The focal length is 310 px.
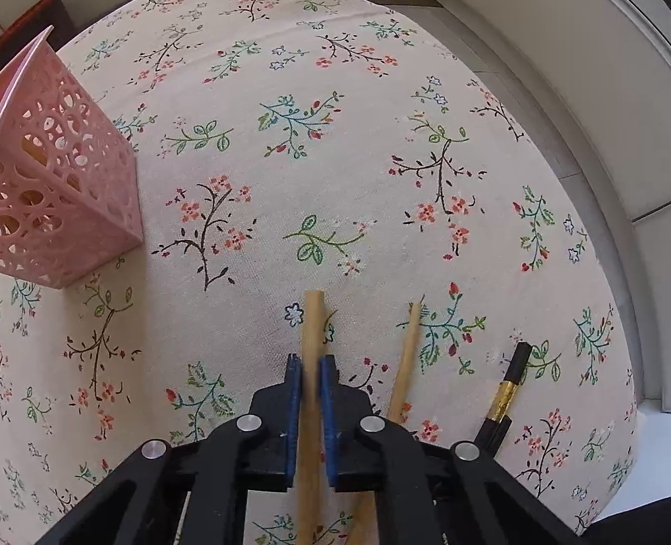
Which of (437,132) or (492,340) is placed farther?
(437,132)

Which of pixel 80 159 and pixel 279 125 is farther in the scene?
pixel 279 125

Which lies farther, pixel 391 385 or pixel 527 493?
pixel 391 385

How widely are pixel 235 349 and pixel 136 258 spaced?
69 mm

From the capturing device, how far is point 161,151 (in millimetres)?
143

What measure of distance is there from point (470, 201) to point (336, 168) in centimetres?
7.2

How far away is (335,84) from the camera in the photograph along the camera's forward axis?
6.27 inches

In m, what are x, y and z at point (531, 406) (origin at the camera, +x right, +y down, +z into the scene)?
(0.106, 0.068, 0.126)

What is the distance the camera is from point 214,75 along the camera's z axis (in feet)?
0.517

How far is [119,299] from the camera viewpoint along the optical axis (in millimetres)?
124

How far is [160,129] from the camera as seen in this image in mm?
147

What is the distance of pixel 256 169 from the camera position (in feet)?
0.468

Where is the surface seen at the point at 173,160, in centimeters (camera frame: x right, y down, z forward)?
(-8.7, -6.3, 14.2)

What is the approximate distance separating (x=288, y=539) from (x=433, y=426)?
0.295 ft

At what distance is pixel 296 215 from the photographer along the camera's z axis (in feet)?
0.454

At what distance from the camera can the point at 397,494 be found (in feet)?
0.172

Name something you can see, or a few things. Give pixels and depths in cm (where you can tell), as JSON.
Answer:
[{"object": "floral tablecloth", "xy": [363, 176], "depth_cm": 14.5}, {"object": "pink lattice holder", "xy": [41, 205]}]

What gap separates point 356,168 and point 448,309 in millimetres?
81
